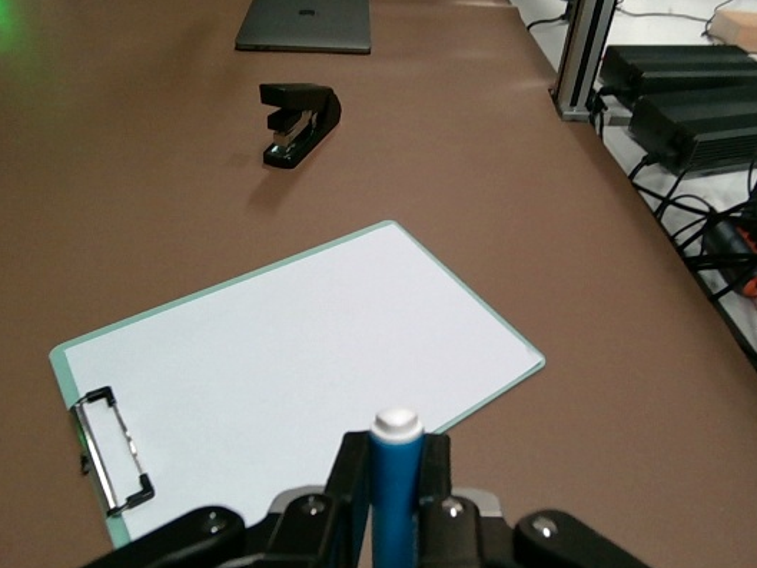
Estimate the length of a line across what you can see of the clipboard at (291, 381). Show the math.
Actual size ≈ 31.0 cm
Opposite edges: (84, 461), (489, 307)
Apparent size = √((489 - 84)² + (461 - 307)²) = 433 px
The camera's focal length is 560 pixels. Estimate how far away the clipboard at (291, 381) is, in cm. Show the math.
Distance from the camera = focal length × actual size / apparent size = 560 × 31.0 / 433 = 40.1 cm
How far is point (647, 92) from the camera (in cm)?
80.1
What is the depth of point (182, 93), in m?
0.733
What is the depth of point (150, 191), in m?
0.566
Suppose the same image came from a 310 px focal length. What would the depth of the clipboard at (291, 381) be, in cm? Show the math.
Distance from the camera = focal length × actual size / apparent size = 310 × 31.0 / 433 = 22.2 cm
